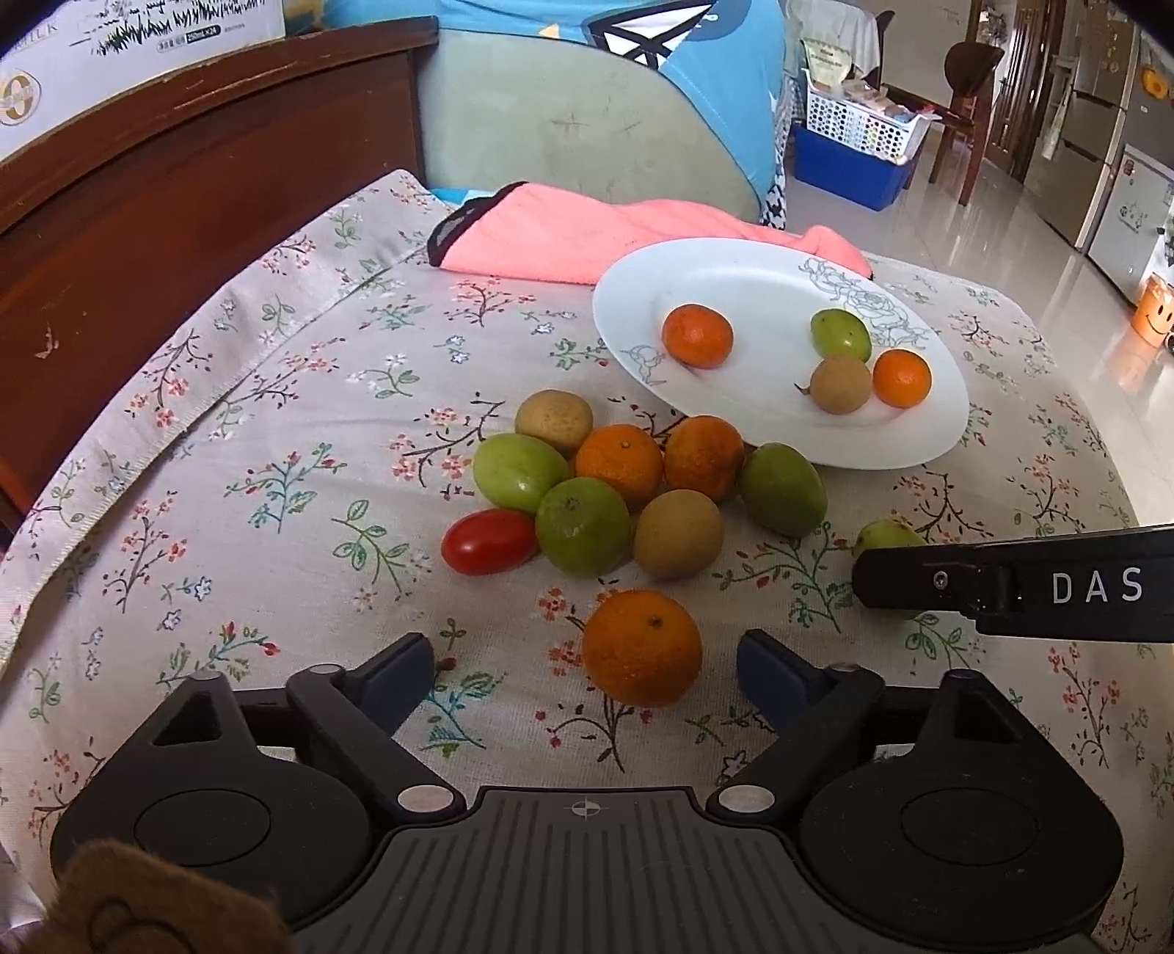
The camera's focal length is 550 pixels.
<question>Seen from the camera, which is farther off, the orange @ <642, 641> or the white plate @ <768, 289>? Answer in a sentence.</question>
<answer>Looking at the orange @ <642, 641> and the white plate @ <768, 289>, the one further back is the white plate.</answer>
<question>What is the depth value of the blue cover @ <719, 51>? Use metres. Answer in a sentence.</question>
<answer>In this image, the depth of the blue cover @ <719, 51> is roughly 0.301 metres.</answer>
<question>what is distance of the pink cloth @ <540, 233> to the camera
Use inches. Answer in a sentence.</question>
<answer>Relative to the camera, the pink cloth @ <540, 233> sits at a depth of 12.0 inches.</answer>
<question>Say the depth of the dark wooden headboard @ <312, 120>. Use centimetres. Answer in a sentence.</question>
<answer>Measured from the camera, the dark wooden headboard @ <312, 120> is 27.5 centimetres away.</answer>
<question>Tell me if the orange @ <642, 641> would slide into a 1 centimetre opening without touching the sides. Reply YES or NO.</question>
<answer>NO</answer>
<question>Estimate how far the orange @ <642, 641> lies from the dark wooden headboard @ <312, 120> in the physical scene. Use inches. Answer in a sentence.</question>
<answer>The actual distance between the dark wooden headboard @ <312, 120> and the orange @ <642, 641> is close to 15.4 inches.</answer>
